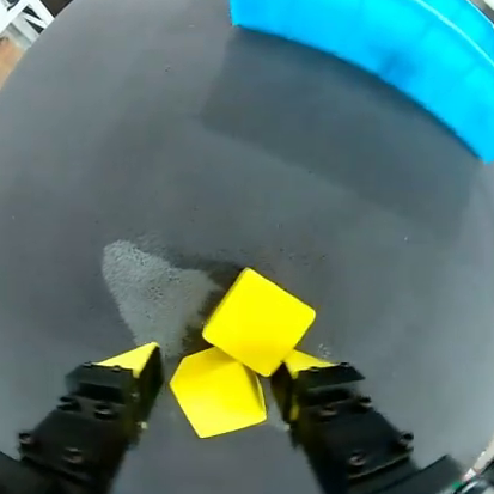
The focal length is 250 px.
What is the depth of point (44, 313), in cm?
12.4
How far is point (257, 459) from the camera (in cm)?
11.1
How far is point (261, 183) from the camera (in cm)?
11.7
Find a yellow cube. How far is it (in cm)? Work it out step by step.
Pixel: (257, 322)
Endpoints: (235, 358), (282, 288)
Apparent size = √((282 − 235)² + (358 − 288)²) = 84 px
Physical size ≈ 3.0 cm
Distance from the camera = focal length × physical size / apparent size = 250 × 3.0 / 84 = 8.9 cm
